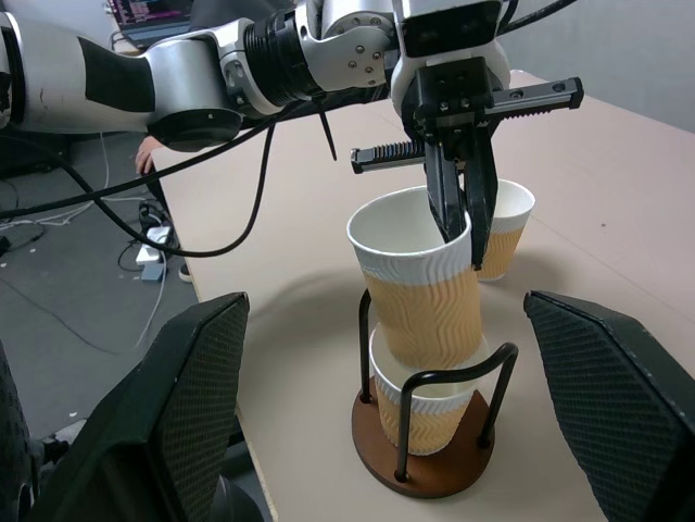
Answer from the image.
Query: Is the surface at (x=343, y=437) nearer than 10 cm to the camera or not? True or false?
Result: False.
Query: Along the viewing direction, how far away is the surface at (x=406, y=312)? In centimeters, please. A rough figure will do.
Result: Approximately 22 cm.
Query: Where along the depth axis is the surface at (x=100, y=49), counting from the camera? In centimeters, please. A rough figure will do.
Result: Approximately 28 cm.
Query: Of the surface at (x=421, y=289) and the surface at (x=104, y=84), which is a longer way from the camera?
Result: The surface at (x=104, y=84).
